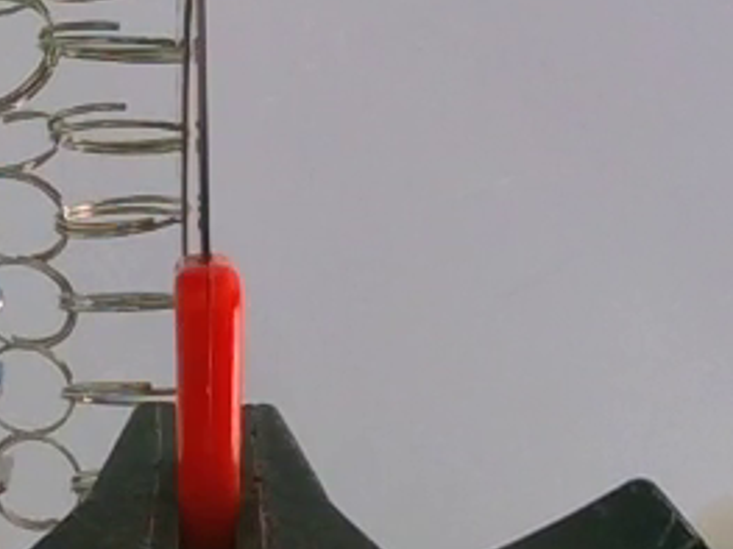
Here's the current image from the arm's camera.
Q1. distance camera the point at (321, 346)
a. 1.619 meters
b. 0.759 meters
A1. b.

Q2. distance camera the point at (438, 377)
a. 0.361 meters
b. 0.755 meters
c. 1.580 meters
d. 3.308 meters
A2. b.

Q3. distance camera the point at (634, 196)
a. 0.197 meters
b. 0.738 meters
c. 1.426 meters
d. 0.381 meters
A3. b.

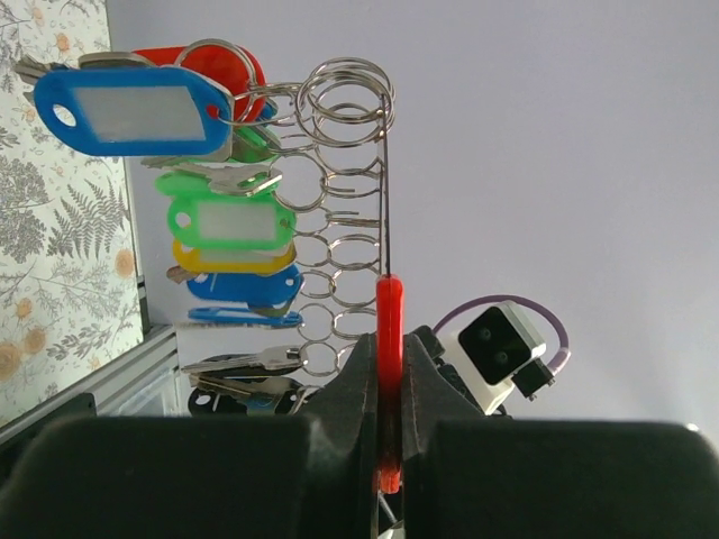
Q4. distance camera the point at (44, 212)
a. 0.560 meters
b. 0.188 meters
c. 0.325 meters
A4. a.

Q5. distance camera the point at (30, 295)
a. 0.905 meters
b. 0.544 meters
A5. b.

Q6. distance camera the point at (567, 400)
a. 0.762 meters
b. 0.385 meters
A6. a.

